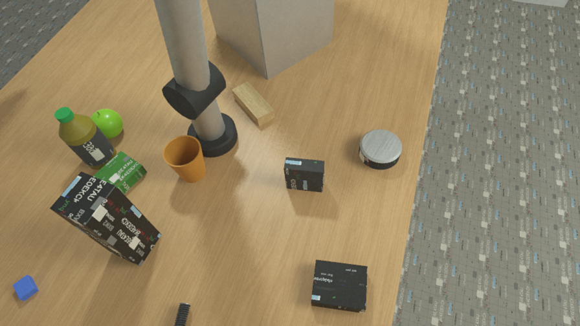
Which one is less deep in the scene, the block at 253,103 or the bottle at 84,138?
bottle
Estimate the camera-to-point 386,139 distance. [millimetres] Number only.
758
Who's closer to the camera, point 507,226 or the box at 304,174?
box at 304,174
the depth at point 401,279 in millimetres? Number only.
1559
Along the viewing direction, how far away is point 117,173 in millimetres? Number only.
763
